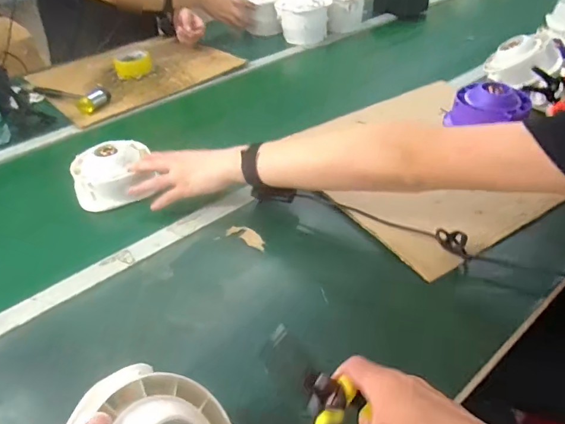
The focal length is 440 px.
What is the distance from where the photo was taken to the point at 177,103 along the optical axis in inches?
35.52

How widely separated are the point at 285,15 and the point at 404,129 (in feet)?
2.642

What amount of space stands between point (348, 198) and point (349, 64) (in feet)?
2.600

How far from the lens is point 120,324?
1.740 ft

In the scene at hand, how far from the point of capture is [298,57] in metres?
1.249

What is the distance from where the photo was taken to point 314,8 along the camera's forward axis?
1.179 m

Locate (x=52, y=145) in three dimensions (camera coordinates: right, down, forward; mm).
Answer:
(-463, -134, 885)

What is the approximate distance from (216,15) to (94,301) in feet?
3.112

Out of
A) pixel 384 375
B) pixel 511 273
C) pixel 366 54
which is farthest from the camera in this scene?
pixel 366 54

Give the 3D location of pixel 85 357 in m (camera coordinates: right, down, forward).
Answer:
(-0.227, 0.167, 0.506)

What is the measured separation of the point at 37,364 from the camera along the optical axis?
49.6 cm

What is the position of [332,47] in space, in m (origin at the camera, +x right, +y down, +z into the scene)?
(0.145, -0.482, 1.291)

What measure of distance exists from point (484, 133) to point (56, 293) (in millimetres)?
568

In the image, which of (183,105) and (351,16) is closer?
(183,105)

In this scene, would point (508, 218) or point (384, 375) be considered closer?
point (384, 375)

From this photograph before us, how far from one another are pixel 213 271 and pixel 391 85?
1.020 metres

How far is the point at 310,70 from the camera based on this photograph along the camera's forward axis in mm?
1280

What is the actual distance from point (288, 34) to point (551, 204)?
0.838m

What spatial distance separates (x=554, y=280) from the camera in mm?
525

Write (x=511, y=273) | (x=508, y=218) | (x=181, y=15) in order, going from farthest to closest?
(x=181, y=15) → (x=508, y=218) → (x=511, y=273)

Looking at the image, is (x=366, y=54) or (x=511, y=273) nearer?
(x=511, y=273)

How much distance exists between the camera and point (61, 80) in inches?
44.59

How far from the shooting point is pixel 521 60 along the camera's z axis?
2.834 feet
